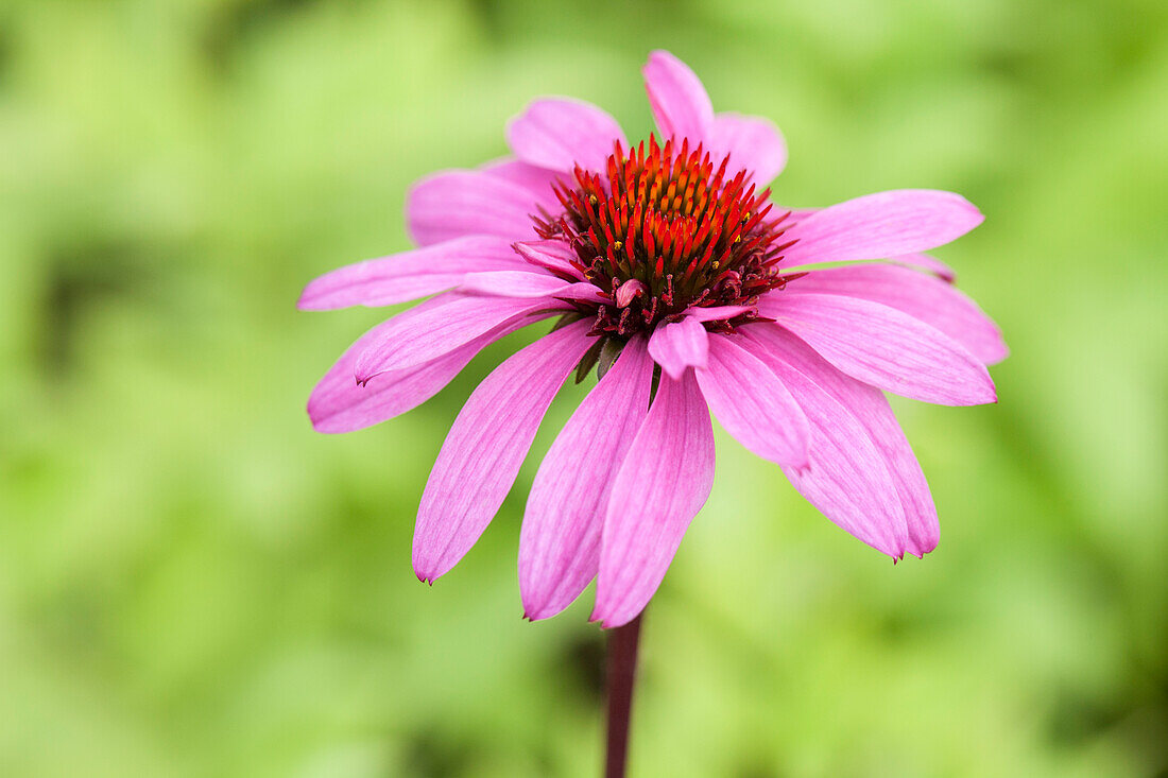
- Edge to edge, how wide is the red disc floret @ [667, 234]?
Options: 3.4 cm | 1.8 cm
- 3.4 cm
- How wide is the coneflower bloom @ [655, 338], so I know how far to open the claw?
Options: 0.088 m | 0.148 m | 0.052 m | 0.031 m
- 0.088 m
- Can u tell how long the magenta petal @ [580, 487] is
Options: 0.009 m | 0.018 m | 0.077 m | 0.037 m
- 0.037 m
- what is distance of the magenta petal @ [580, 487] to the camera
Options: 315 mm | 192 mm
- 192 mm
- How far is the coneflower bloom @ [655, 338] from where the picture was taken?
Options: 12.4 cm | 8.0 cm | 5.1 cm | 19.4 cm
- 19.4 cm
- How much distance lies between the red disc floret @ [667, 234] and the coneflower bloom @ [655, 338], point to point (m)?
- 0.020 m.
